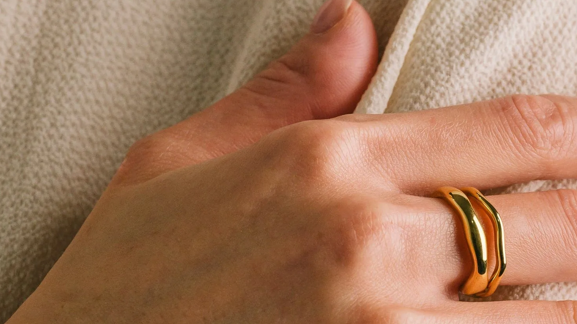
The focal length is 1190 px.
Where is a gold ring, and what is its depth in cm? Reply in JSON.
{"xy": [471, 238], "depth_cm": 21.5}
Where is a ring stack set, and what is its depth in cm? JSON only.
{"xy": [479, 238], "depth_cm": 21.5}
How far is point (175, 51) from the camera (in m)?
0.26
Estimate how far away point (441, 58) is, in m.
0.24
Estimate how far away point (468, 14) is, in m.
0.24
